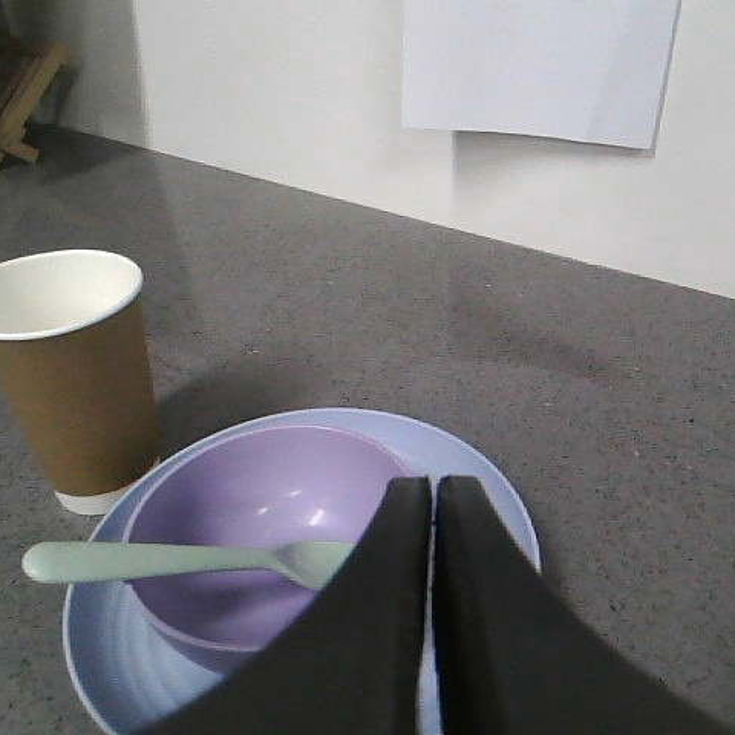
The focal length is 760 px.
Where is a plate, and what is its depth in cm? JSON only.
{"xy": [127, 674], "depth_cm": 34.2}
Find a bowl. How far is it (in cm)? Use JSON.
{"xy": [264, 489], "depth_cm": 41.6}
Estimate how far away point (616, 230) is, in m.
0.675
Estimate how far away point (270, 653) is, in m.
0.071
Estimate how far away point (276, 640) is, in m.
0.074
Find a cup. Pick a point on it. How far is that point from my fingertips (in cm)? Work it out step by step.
Where the fingertips would meet: at (433, 531), depth ≈ 12.0 cm
Cup: at (43, 351), depth ≈ 35.9 cm
Forward = object depth - fingertip depth = 35.9 - 12.0 = 23.9 cm
Right of the fingertips ≈ -18.2 cm
Down from the fingertips ≈ -2.5 cm
Total distance = √(forward² + right² + down²) = √(23.9² + (-18.2)² + (-2.5)²) = 30.1 cm
